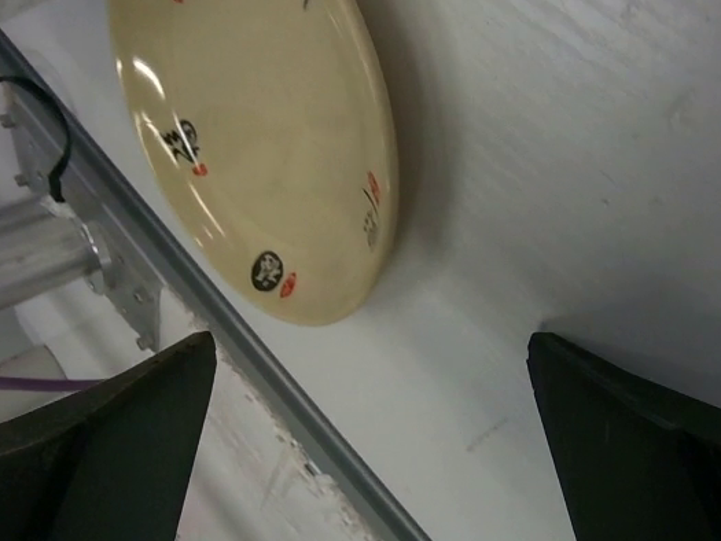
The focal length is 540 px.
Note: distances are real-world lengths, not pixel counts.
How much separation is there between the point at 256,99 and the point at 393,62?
0.062 m

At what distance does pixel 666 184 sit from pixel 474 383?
91mm

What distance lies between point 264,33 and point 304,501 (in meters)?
0.258

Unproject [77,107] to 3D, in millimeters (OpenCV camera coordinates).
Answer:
(-165, -95, 317)

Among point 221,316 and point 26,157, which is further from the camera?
point 26,157

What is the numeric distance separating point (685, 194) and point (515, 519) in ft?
0.444

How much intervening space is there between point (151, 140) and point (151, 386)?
0.526 ft

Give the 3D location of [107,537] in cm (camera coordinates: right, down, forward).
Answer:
(-4.3, 4.5, 9.3)

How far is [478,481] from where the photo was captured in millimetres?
197

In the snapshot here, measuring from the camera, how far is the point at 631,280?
123 mm

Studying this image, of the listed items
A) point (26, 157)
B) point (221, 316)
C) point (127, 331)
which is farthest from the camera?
point (127, 331)

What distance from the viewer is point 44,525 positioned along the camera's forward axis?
0.076 m

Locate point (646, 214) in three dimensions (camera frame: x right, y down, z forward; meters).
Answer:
(0.062, -0.012, 0.114)

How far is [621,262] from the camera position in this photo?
0.402 ft

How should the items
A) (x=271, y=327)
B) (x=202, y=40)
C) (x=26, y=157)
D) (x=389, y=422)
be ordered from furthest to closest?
(x=26, y=157) → (x=271, y=327) → (x=389, y=422) → (x=202, y=40)

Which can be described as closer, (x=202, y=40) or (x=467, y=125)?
(x=467, y=125)

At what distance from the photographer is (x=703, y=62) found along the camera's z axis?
0.311 feet

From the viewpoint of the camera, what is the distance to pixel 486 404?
0.176 meters

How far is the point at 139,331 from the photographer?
396 millimetres

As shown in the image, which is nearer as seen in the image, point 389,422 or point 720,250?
point 720,250

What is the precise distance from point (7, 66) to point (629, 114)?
16.06 inches

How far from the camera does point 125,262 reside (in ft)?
1.155

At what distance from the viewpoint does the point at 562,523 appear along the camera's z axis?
175 mm
